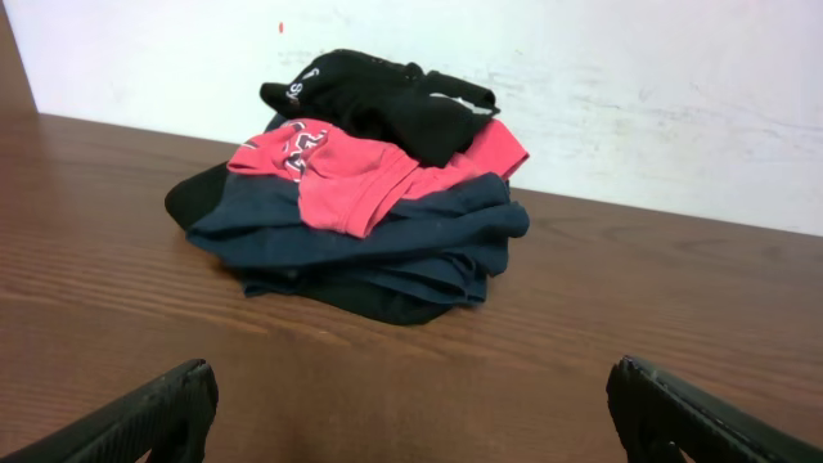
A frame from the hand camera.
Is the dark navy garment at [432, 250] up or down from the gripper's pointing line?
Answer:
Down
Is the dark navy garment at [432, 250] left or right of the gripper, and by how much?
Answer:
Right 1.4cm
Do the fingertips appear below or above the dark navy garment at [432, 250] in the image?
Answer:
Below
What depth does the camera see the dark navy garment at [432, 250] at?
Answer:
31.6cm
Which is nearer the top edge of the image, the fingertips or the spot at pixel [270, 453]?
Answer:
The fingertips
